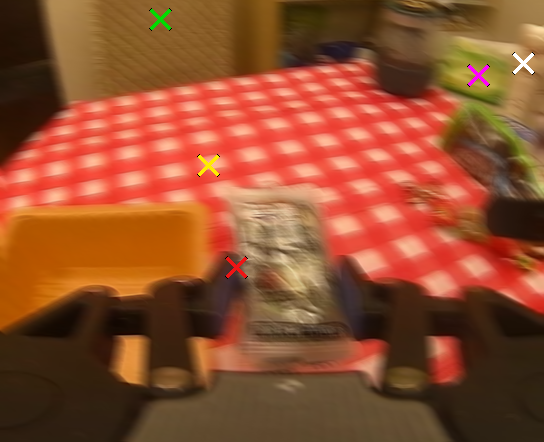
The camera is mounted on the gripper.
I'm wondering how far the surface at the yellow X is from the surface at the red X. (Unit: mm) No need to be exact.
394 mm

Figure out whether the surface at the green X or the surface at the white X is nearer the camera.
The surface at the white X

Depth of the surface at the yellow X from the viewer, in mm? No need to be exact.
524 mm

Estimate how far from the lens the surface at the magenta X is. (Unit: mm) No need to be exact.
668 mm

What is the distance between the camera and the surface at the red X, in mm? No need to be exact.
148 mm

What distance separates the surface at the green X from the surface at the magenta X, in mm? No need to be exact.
922 mm

